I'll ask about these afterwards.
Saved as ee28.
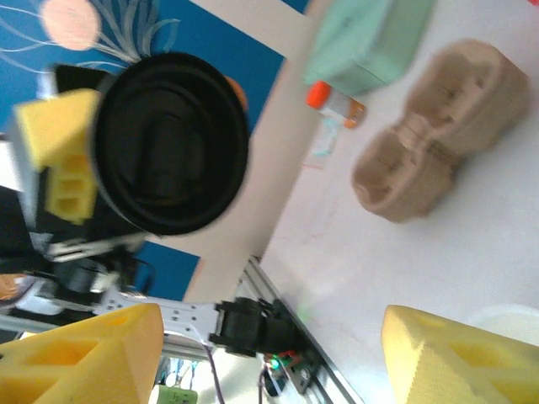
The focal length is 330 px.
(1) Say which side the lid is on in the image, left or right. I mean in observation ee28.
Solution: left
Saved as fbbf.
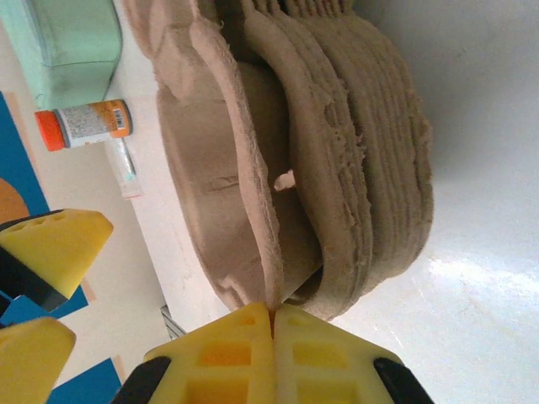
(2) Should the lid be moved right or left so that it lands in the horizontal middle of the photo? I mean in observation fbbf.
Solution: right
